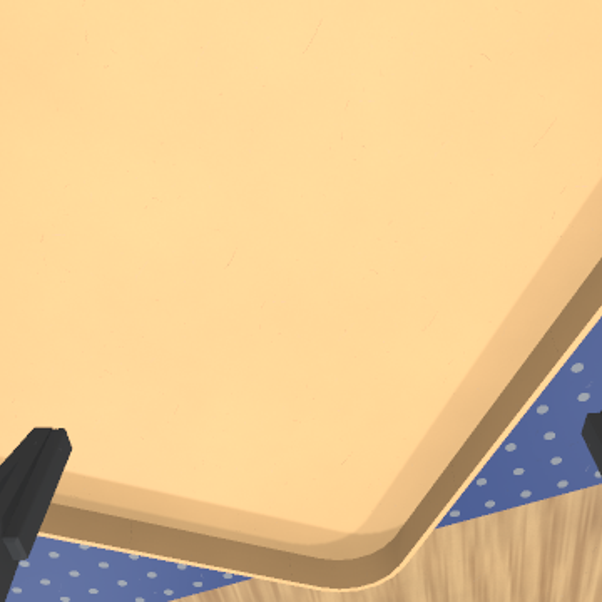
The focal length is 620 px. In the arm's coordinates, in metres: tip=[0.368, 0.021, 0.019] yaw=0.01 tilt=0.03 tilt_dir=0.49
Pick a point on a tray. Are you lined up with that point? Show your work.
Tray: at (251, 244)
Where the gripper would land: (311, 218)
Offset right in the picture ≈ -0.017 m
Offset up in the picture ≈ -0.008 m
Picture right, in the arm's axes = (cos(yaw), sin(yaw)) = (cos(0.01), sin(0.01)) = (1.000, 0.010)
Picture up, in the arm's axes = (-sin(yaw), cos(yaw)) = (-0.010, 1.000)
Move = offset right · picture right + offset up · picture up = -0.017 · (1.000, 0.010) + (-0.008) · (-0.010, 1.000) = (-0.017, -0.008) m
Target = tip + move = (0.368, 0.021) + (-0.017, -0.008) = (0.351, 0.013) m
Length of the move = √((-0.017)² + (-0.008)²) = 0.019 m
Lined up (within 0.02 m)? 0.019 < 0.02, so yes
